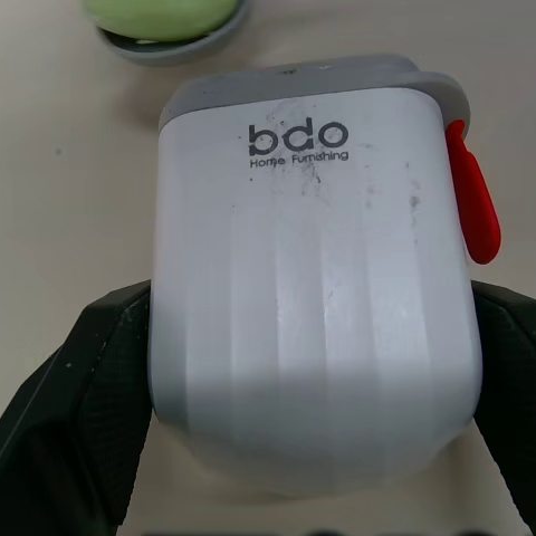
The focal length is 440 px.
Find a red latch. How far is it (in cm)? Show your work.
Pixel: (478, 218)
Opposite edges: (452, 123), (490, 261)
Apparent span = √((490 - 452)² + (261 - 123)²) = 143 px
Real span ≈ 3.2 cm
Distance = focal length · real span / apparent span = 440 · 3.2 / 143 = 9.8 cm
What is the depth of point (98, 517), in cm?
6.7
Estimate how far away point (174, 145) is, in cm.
9.0
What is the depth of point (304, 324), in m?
0.071
